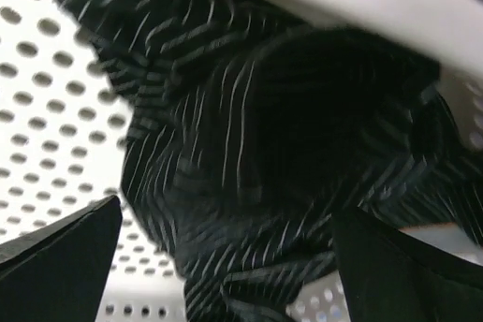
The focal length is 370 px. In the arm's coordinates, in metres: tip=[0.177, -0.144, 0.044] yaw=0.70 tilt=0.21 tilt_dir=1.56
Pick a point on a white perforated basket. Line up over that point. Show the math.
White perforated basket: pixel (5, 96)
Where the gripper would land: (216, 153)
Gap right in the image ≈ -0.080 m
Gap up in the image ≈ 0.040 m
Image right, in the arm's axes = (cos(yaw), sin(yaw)) = (cos(0.70), sin(0.70)) = (0.765, 0.644)
Image up, in the arm's axes = (-sin(yaw), cos(yaw)) = (-0.644, 0.765)
Move = gap right * image right + gap up * image up = -0.080 * (0.765, 0.644) + 0.040 * (-0.644, 0.765) = (-0.087, -0.021) m
Goal = tip + move = (0.177, -0.144) + (-0.087, -0.021) = (0.090, -0.165) m
Distance to move = sqrt((-0.087)^2 + (-0.021)^2) = 0.089 m
Lined up before moving (within 0.02 m)? 0.089 >= 0.02, so no
